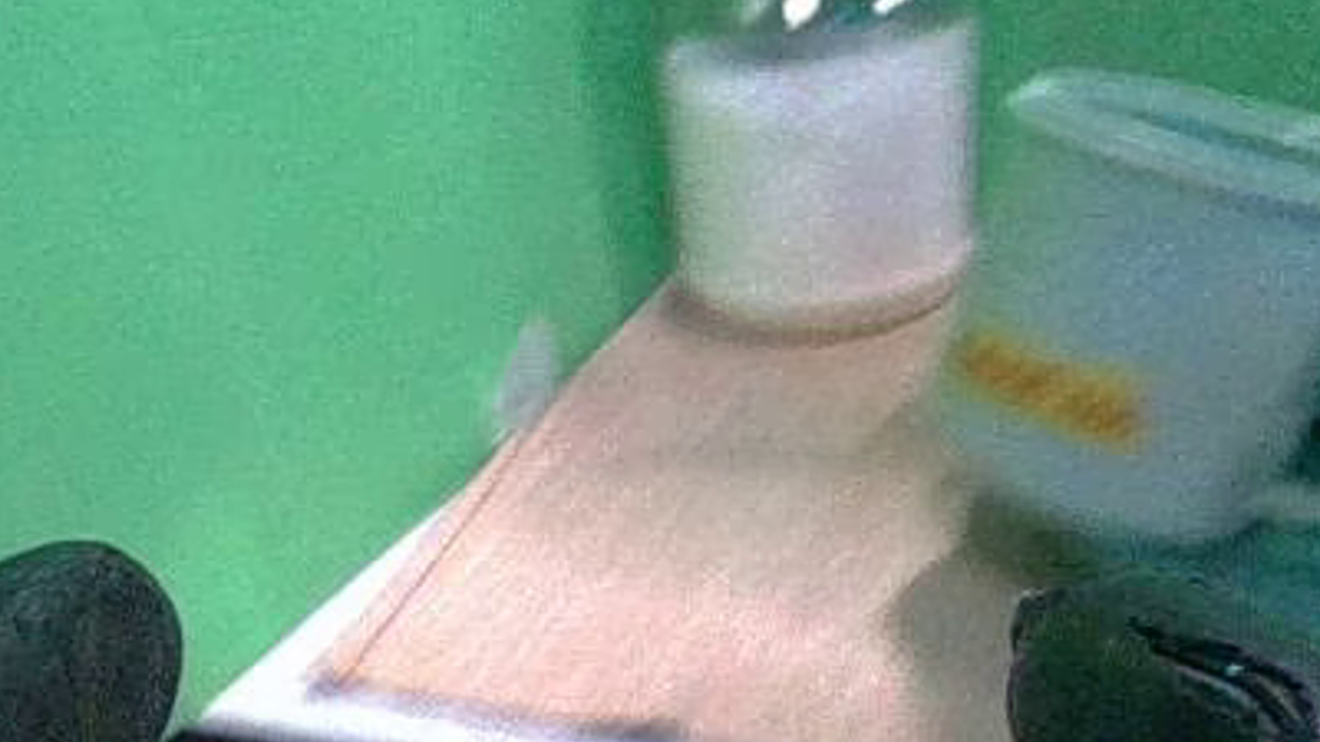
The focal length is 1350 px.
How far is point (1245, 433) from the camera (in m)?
0.26
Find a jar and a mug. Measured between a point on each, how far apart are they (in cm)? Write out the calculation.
Jar: pixel (820, 64), depth ≈ 42.4 cm
Mug: pixel (1196, 357), depth ≈ 25.6 cm
Gap in the image plane ≈ 11.6 cm
Depth gap = 42.4 − 25.6 = 16.8 cm
Total distance = √(gap in the image plane² + depth gap²) = √(11.6² + 16.8²) = 20.4 cm
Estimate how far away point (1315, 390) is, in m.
0.26
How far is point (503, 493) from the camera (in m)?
0.41
